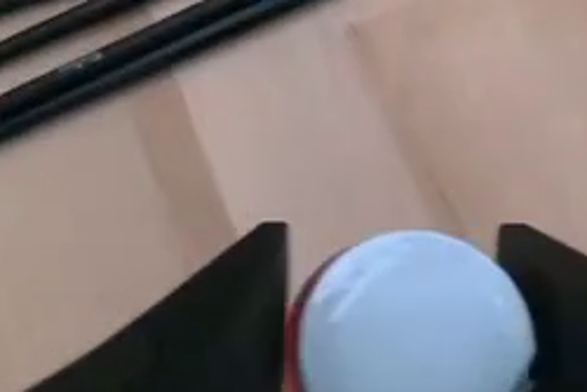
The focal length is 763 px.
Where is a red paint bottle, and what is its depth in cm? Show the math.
Pixel: (409, 353)
Endpoints: (287, 356), (534, 356)
Apparent span = 534 - 287 = 247 px
True span ~ 2.7 cm
Distance = focal length * true span / apparent span = 763 * 2.7 / 247 = 8.3 cm
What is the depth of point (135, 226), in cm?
19.0
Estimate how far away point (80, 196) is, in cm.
19.2
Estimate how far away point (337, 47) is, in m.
0.204
